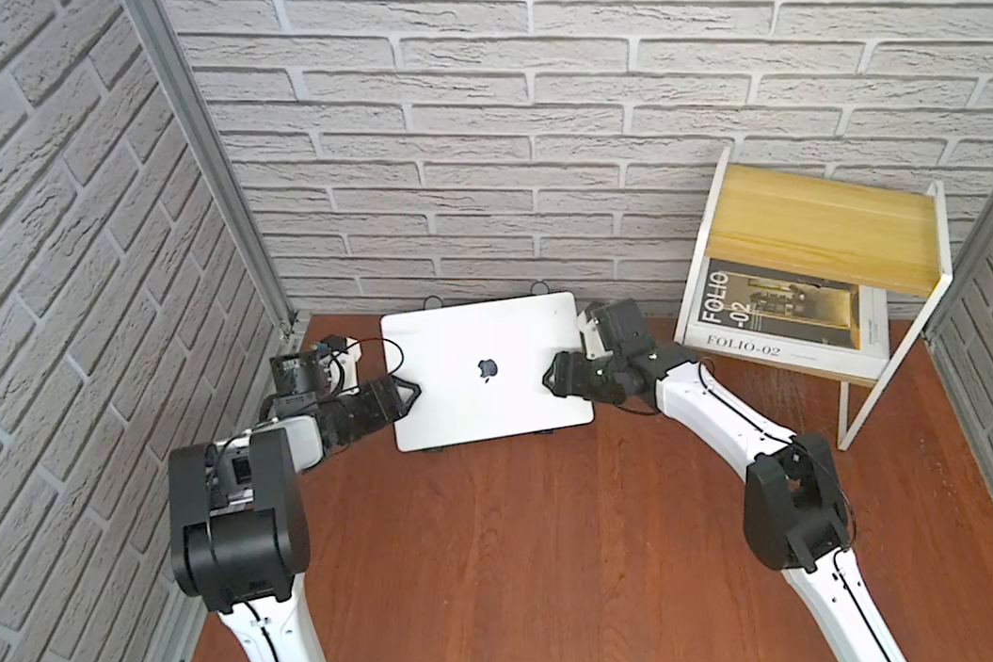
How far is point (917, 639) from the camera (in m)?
0.875
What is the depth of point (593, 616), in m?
0.894
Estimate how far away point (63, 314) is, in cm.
72.4
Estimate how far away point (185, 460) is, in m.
0.571
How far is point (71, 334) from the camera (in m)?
0.736
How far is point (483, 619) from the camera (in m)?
0.891
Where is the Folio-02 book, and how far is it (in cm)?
(742, 310), 96.6 cm
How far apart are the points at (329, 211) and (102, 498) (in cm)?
53.5
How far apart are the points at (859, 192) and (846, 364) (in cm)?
23.4
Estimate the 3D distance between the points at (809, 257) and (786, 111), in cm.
26.3
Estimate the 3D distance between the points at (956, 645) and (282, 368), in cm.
91.9
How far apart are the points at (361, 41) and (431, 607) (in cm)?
74.6
